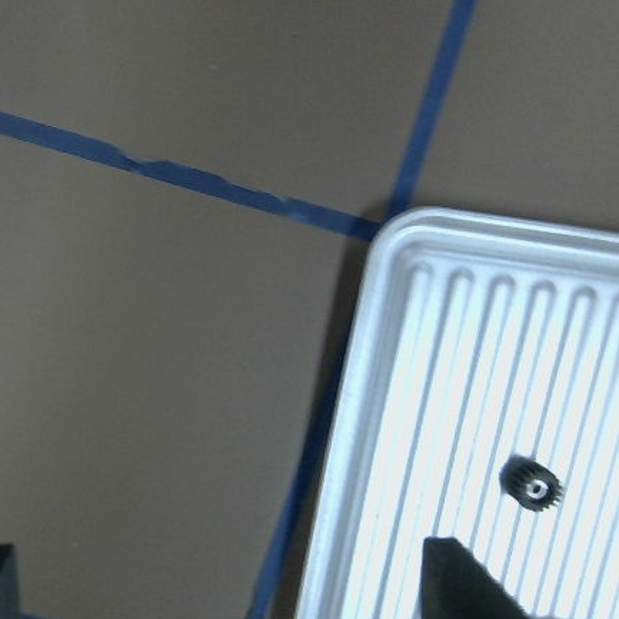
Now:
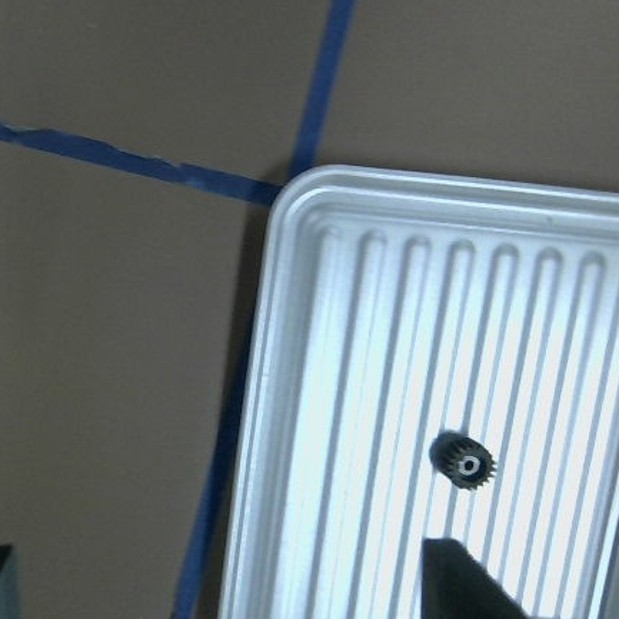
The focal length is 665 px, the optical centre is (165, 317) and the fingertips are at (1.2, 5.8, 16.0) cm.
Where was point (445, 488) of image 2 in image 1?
[512, 509]
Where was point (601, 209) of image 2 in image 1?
out of view
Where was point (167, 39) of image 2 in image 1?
[281, 83]
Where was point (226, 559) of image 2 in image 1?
[305, 563]
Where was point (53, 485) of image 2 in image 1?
[143, 484]
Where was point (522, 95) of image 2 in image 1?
[607, 149]
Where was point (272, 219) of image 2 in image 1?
[370, 253]
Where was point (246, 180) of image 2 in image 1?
[346, 216]
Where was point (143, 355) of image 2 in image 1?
[239, 371]
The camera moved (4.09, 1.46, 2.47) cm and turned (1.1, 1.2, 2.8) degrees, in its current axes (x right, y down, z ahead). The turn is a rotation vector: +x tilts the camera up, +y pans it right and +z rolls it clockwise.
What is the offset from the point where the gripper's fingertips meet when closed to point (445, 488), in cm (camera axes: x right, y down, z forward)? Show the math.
Match in image 1: (512, 509)
Lens distortion: small
Without the rotation = (512, 509) rotated by (-1.1, -1.2, -2.8) degrees = (505, 504)
Disparity in x = 505 − 445 = 60 px
Pixels from centre = 505 − 165 = 340 px
Depth = (focal length × move right − pixels from centre × move ahead) / disparity = (665 × 4.09 − 340 × 2.47) / 60 = (2719.85 − 839.8) / 60 = 1880.05 / 60 = 31.3 cm
Right of the camera = (x − centre x) × depth / focal length = (445 − 165) × 31.3 / 665 = 13.2 cm
Down from the camera = (y − centre y) × depth / focal length = (488 − 317) × 31.3 / 665 = 8.0 cm
Offset = (right, down, depth) − fingertips = (13.2, 8.0, 31.3) − (1.2, 5.8, 16.0) = (12.0, 2.2, 15.3) cm
Is that point where the fingertips would close? no
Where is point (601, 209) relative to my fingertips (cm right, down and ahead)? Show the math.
Match in image 1: out of view, so can't triangulate
Depth ≈ 29.4 cm
Right of the camera = (x − centre x) × depth / focal length = (601 − 165) × 29.4 / 665 = 19.3 cm
Down from the camera = (y − centre y) × depth / focal length = (209 − 317) × 29.4 / 665 = -4.8 cm
Offset = (right, down, depth) − fingertips = (19.3, -4.8, 29.4) − (1.2, 5.8, 16.0) = (18.1, -10.6, 13.4) cm
Is that point where the fingertips would close? no
